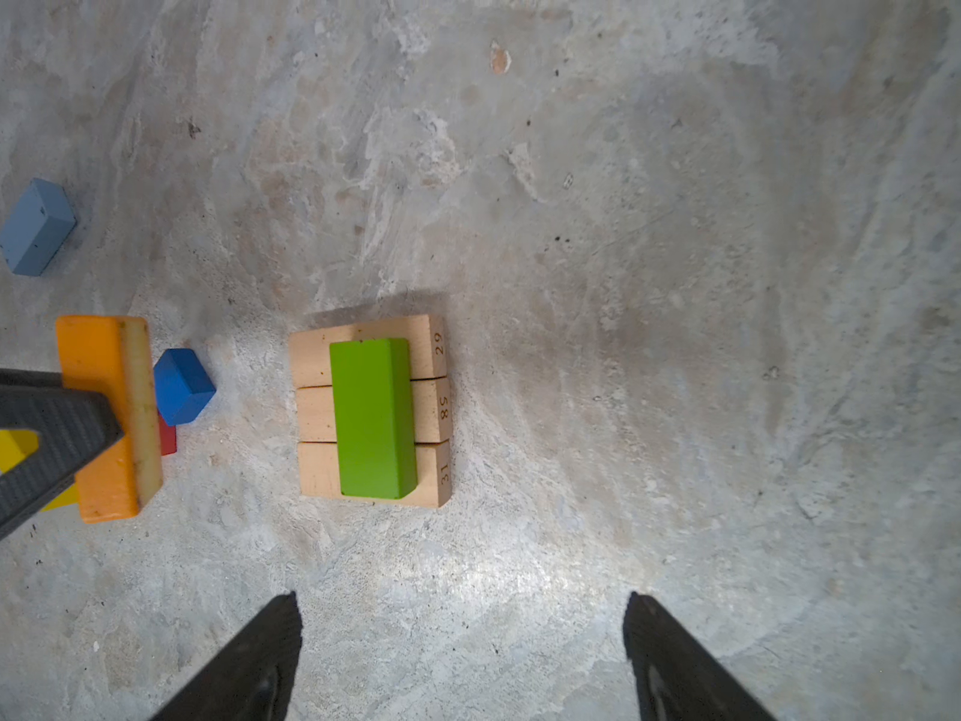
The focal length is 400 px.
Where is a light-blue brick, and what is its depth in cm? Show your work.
Location: (36, 226)
Edge pixels: (10, 271), (63, 187)
Size in the image = √((63 − 10)² + (271 − 187)²) = 99 px
Real size ≈ 6.5 cm
Distance = focal length × real size / size in the image = 400 × 6.5 / 99 = 26.3 cm
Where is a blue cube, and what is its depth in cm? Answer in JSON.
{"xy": [182, 386], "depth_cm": 22.2}
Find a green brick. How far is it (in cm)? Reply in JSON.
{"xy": [373, 418], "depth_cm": 16.1}
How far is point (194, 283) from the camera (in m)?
0.234
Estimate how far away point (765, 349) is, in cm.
13.6
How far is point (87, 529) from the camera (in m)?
0.296
